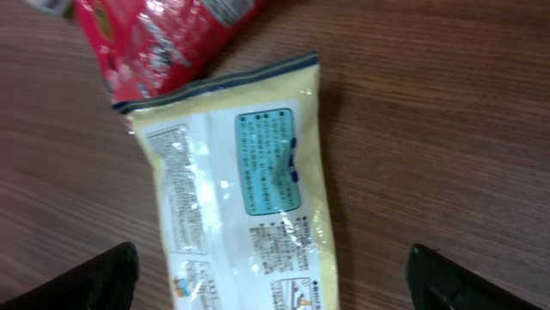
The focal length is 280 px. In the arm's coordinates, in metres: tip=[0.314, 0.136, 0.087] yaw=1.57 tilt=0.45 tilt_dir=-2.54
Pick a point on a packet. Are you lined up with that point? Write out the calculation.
Packet: at (228, 132)
Where the gripper would land: (304, 207)
Gap right in the image ≈ -0.043 m
Gap up in the image ≈ 0.043 m
Image right, in the arm's axes = (cos(yaw), sin(yaw)) = (cos(1.57), sin(1.57)) = (0.001, 1.000)
Image up, in the arm's axes = (-sin(yaw), cos(yaw)) = (-1.000, 0.001)
Move = gap right × image right + gap up × image up = -0.043 × (0.001, 1.000) + 0.043 × (-1.000, 0.001) = (-0.043, -0.043) m
New position = tip + move = (0.314, 0.136) + (-0.043, -0.043) = (0.271, 0.093) m
Length of the move = √((-0.043)² + (-0.043)²) = 0.061 m
Lined up (within 0.02 m)? 0.061 ≥ 0.02, so no
